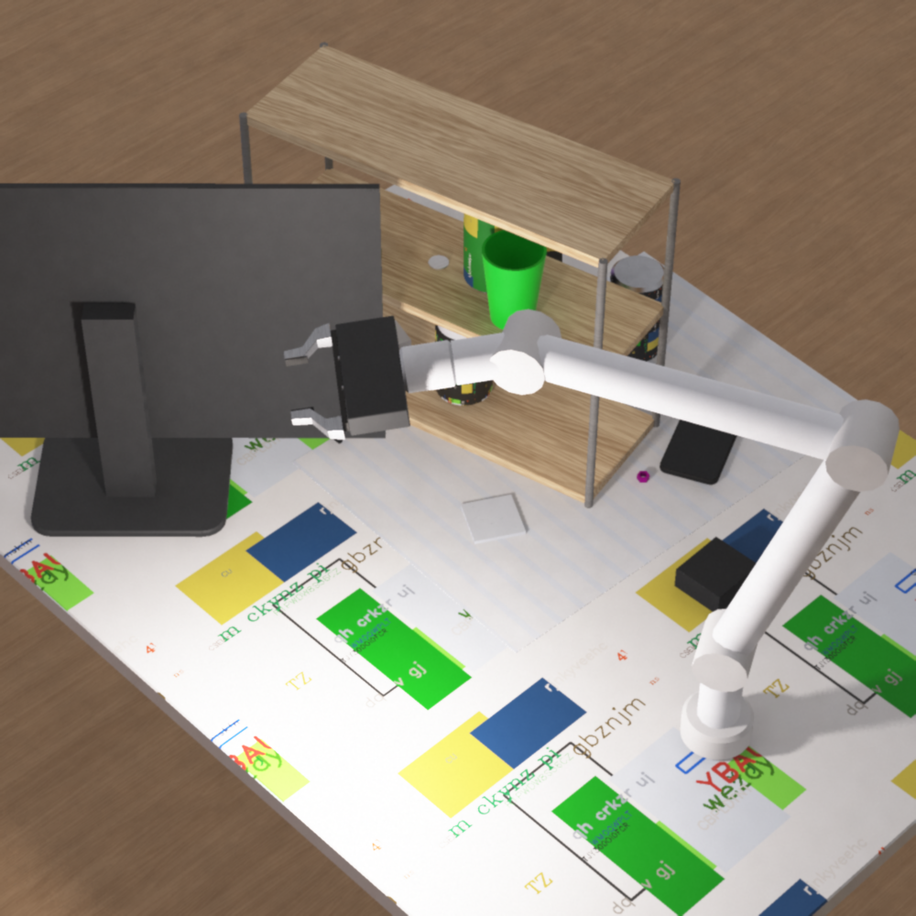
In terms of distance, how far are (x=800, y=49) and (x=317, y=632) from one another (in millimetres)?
2225

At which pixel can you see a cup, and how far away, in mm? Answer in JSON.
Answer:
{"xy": [512, 274], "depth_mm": 2638}

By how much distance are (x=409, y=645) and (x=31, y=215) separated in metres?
0.606

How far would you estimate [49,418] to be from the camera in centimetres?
272.5

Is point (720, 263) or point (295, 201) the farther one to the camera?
point (720, 263)

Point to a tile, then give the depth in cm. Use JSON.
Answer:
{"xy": [493, 518], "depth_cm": 276.1}

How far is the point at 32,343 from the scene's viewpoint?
2.645 m

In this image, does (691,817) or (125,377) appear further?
(125,377)

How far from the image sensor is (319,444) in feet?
9.353

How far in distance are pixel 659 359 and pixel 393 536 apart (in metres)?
0.366

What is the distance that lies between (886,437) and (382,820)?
66.2cm

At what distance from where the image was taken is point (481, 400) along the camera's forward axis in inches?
113.21

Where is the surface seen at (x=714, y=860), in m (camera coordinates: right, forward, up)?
(0.256, 2.438, -0.401)

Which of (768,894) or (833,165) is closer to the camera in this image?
(768,894)

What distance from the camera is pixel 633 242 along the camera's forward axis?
4.119 metres

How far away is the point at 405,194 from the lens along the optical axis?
125.03 inches

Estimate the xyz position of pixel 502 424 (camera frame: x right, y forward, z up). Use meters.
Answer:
(0.052, 2.858, 0.039)

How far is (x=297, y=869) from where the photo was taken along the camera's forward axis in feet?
10.554

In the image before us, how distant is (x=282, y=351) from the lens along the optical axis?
2.653 metres
